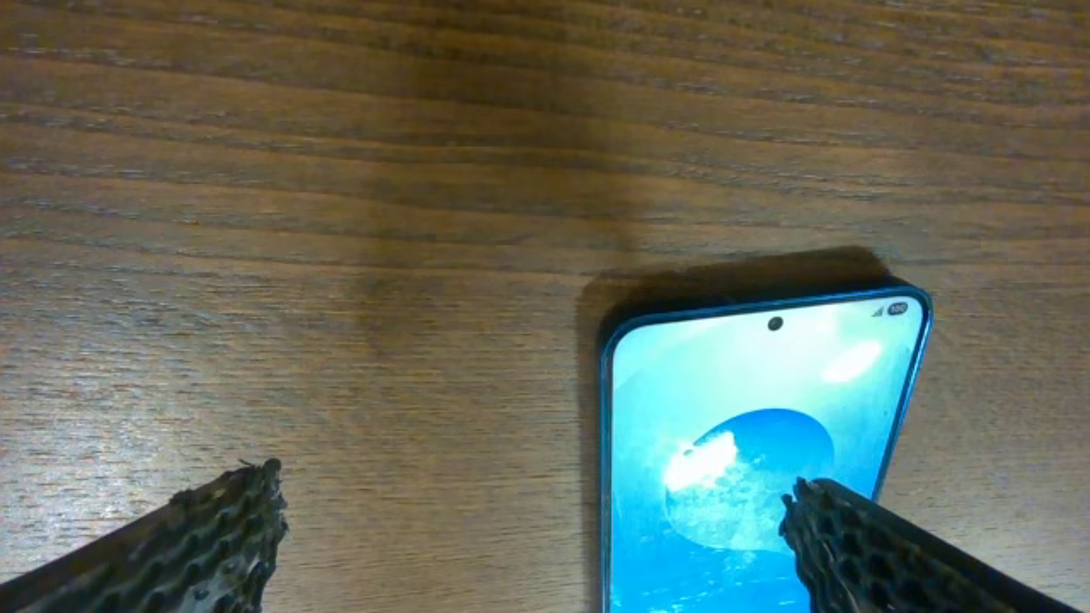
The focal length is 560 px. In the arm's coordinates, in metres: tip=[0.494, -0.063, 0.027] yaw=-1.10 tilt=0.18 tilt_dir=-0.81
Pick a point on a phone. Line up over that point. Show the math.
Phone: at (755, 390)
Going straight down, the gripper lands at: (517, 397)
Offset right in the image ≈ 0.054 m
Offset up in the image ≈ 0.002 m
Image right, in the arm's axes = (cos(yaw), sin(yaw)) = (cos(-1.10), sin(-1.10)) = (0.454, -0.891)
Image up, in the arm's axes = (-sin(yaw), cos(yaw)) = (0.891, 0.454)
Move = offset right * image right + offset up * image up = 0.054 * (0.454, -0.891) + 0.002 * (0.891, 0.454) = (0.026, -0.047) m
New position = tip + move = (0.494, -0.063) + (0.026, -0.047) = (0.520, -0.110) m
Distance to move = sqrt(0.026^2 + (-0.047)^2) = 0.054 m
Lined up already (within 0.02 m)? 0.054 >= 0.02, so no
